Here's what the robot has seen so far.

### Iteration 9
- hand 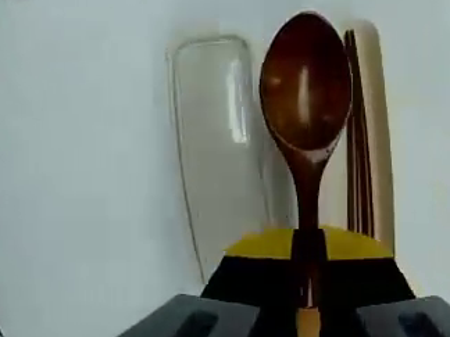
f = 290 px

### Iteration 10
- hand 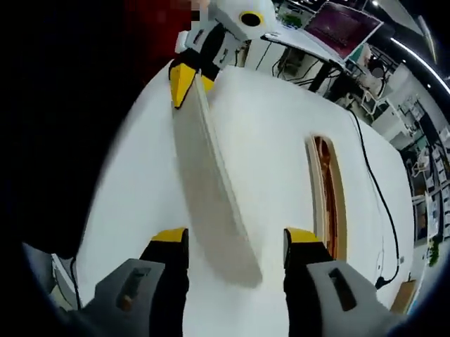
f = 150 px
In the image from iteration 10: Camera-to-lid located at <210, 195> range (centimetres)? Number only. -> 12.3
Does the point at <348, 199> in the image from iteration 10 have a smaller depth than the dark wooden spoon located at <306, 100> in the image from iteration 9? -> No
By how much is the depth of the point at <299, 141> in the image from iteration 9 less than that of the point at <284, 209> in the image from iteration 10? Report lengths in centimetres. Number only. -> 5.9
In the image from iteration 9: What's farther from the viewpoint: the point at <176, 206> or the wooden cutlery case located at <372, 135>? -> point at <176, 206>
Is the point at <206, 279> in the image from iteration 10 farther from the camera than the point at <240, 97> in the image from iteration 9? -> No
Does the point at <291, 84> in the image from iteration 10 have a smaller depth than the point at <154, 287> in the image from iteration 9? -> No
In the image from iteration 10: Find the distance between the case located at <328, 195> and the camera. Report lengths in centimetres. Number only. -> 19.1
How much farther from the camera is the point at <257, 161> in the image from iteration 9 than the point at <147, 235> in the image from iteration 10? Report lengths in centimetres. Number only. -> 5.2
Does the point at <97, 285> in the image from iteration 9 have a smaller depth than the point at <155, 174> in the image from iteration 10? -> No
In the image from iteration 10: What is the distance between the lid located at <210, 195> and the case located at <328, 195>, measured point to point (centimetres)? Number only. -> 17.9
